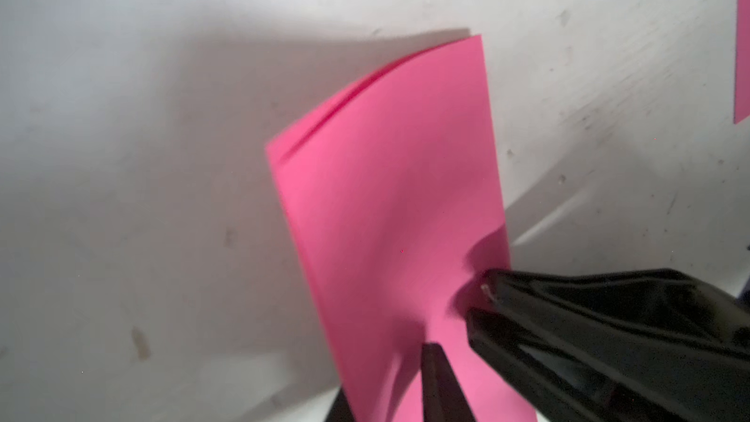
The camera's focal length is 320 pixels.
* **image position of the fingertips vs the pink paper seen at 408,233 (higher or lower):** lower
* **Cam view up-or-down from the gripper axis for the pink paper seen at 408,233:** up
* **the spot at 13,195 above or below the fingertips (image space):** above
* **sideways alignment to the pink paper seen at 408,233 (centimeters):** right: 0.2
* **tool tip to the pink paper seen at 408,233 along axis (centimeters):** 0.9
